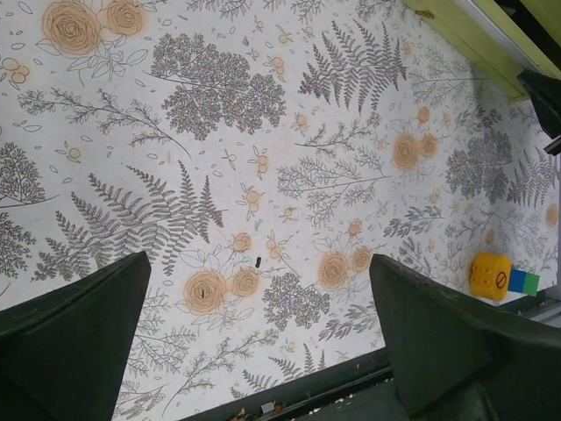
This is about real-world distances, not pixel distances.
[request] The point at 10,55 from the point at 537,233, distance? Spell it out.
[reply] seventy-three centimetres
[request] Tell me the distance from the viewpoint to the point at 347,184. Spell it out.
[reply] forty-two centimetres
[request] Distance, the point at 28,146 to the point at 147,221? Spell it out.
[reply] ten centimetres
[request] Need to know if the point at 443,360 is further from the camera than the point at 147,221.
[reply] no
[request] Is the separation between the point at 499,256 and the camera under 24 centimetres?
[reply] no
